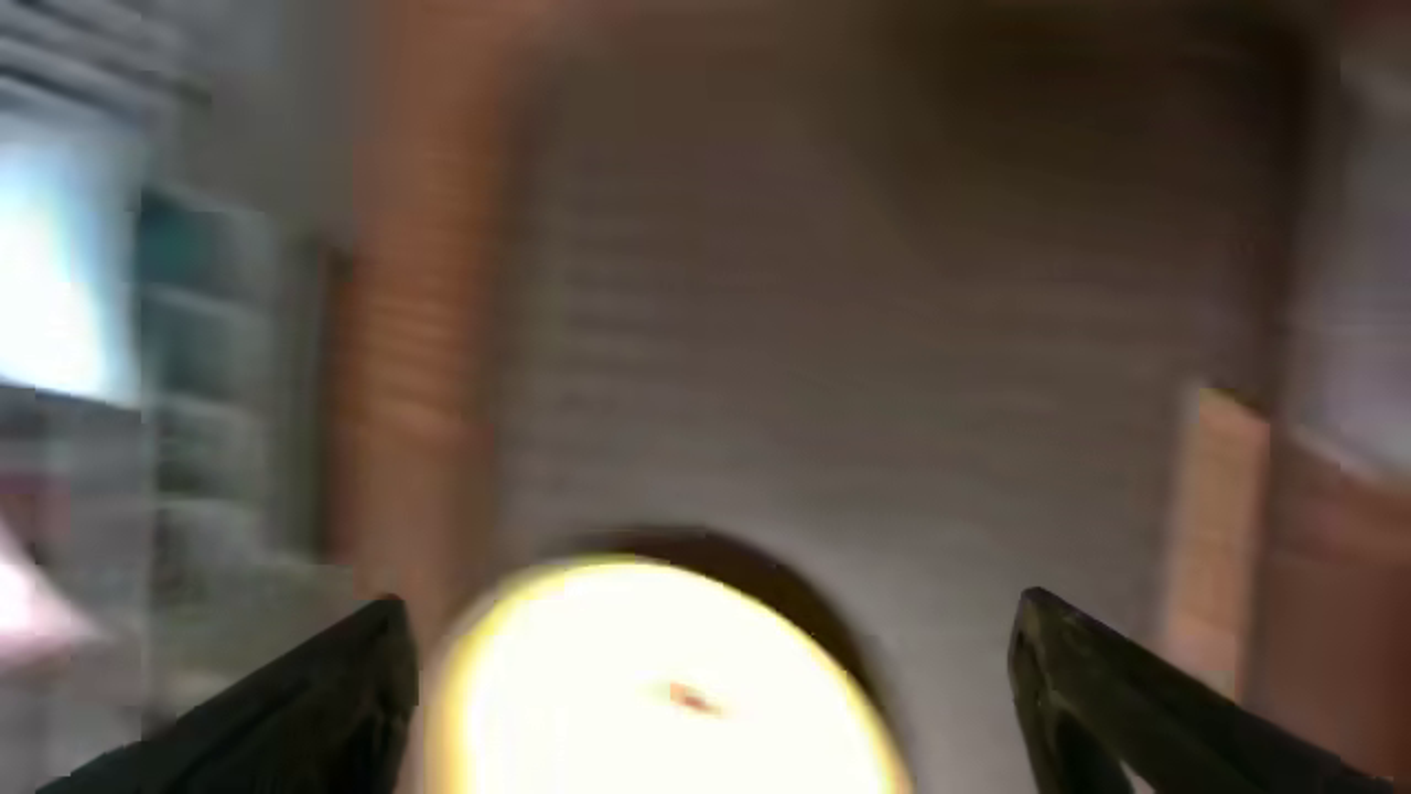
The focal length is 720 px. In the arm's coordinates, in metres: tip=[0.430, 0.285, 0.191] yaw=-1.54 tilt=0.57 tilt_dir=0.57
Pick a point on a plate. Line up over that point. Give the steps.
Plate: at (660, 684)
Spot straight below the gripper: (855, 508)
Error right in the image ≈ -0.081 m
Error up in the image ≈ -0.078 m
Image right, in the arm's axes = (cos(yaw), sin(yaw)) = (cos(-1.54), sin(-1.54)) = (0.031, -1.000)
Image up, in the arm's axes = (-sin(yaw), cos(yaw)) = (1.000, 0.031)
Move = error right × image right + error up × image up = -0.081 × (0.031, -1.000) + (-0.078) × (1.000, 0.031) = (-0.081, 0.079) m
Target = tip + move = (0.430, 0.285) + (-0.081, 0.079) = (0.349, 0.364) m
Length of the move = √((-0.081)² + 0.079²) = 0.113 m
Lined up before moving (within 0.02 m)? 0.113 ≥ 0.02, so no
